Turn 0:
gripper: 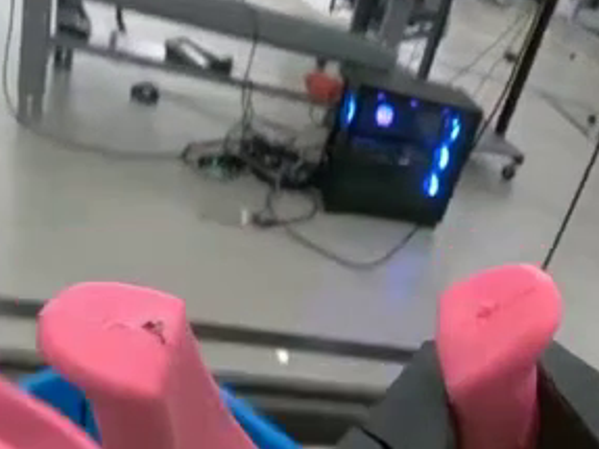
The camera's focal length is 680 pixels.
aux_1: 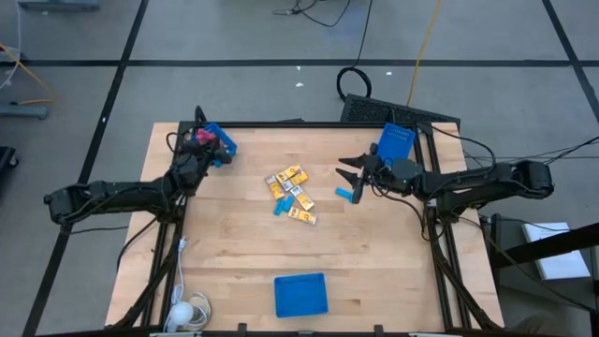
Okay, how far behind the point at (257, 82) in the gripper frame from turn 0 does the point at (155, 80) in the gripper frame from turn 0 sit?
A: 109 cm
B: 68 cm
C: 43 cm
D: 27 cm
C
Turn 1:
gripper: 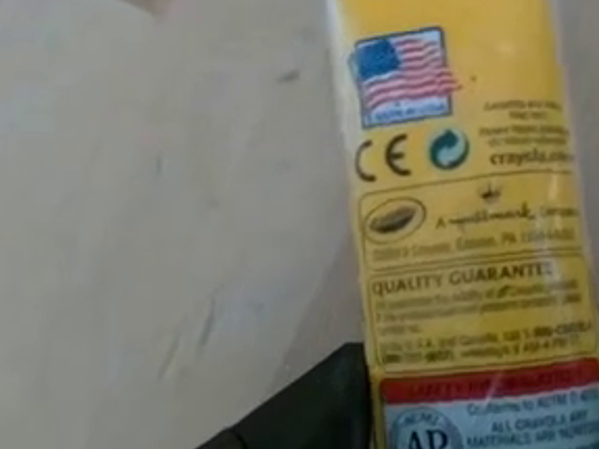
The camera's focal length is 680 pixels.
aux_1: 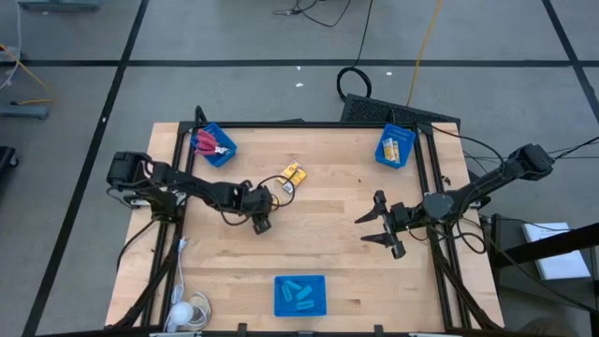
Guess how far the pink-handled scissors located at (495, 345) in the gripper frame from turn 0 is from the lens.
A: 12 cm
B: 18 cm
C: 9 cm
C
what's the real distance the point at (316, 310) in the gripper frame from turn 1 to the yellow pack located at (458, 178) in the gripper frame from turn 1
3 cm.
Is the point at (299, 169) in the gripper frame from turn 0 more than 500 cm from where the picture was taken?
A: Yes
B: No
B
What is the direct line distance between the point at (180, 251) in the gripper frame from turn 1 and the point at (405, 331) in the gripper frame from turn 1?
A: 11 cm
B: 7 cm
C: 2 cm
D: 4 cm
D
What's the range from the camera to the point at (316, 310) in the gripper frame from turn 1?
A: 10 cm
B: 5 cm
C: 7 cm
A
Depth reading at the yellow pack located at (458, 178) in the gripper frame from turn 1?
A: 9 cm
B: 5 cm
A
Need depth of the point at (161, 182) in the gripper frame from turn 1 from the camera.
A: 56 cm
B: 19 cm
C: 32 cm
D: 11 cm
D
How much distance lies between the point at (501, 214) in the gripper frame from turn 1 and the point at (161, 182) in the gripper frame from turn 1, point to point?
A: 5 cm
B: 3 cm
A
